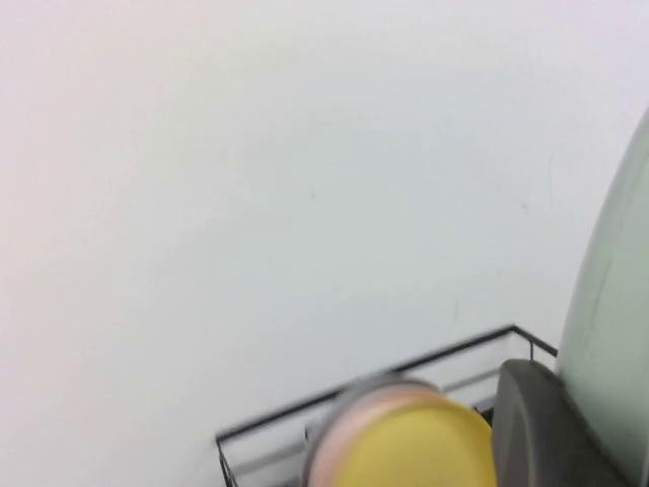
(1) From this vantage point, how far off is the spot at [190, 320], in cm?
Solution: Around 67.2 centimetres.
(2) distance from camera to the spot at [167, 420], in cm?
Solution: That's 69.6 centimetres.
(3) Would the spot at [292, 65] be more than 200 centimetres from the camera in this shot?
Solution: No
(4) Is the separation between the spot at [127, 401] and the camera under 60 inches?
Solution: Yes
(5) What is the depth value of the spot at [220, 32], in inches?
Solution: 23.7 inches or so.
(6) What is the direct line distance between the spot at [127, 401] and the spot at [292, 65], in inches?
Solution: 15.8 inches
